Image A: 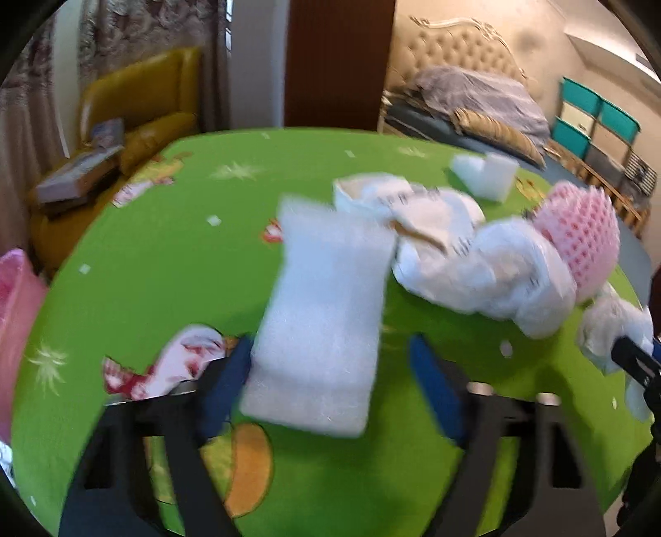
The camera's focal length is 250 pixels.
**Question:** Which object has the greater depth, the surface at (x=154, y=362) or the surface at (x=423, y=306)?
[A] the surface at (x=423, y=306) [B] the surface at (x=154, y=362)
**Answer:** A

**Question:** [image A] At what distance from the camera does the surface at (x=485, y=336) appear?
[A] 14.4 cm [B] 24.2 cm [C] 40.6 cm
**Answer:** A

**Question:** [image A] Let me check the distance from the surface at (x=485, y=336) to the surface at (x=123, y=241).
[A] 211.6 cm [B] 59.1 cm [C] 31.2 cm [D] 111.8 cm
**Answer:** C

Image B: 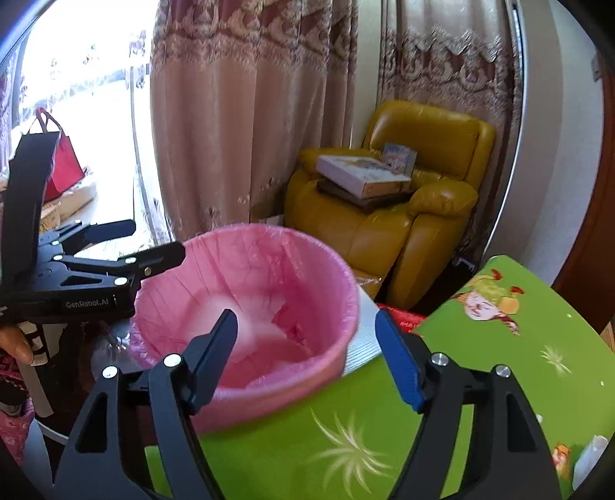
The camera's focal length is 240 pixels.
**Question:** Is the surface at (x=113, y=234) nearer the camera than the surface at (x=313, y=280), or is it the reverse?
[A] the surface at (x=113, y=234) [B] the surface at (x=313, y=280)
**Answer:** A

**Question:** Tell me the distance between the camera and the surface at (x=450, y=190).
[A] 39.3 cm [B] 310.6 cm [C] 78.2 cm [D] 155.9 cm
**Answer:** C

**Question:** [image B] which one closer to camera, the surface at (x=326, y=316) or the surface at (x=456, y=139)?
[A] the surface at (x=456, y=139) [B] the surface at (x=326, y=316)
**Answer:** B

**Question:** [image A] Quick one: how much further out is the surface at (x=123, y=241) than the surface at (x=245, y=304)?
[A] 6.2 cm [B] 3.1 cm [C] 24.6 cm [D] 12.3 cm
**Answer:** B

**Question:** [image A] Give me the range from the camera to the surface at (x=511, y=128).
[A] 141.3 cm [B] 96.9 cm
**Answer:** B

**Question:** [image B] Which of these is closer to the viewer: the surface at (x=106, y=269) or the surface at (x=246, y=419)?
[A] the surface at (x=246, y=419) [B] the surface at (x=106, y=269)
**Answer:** B

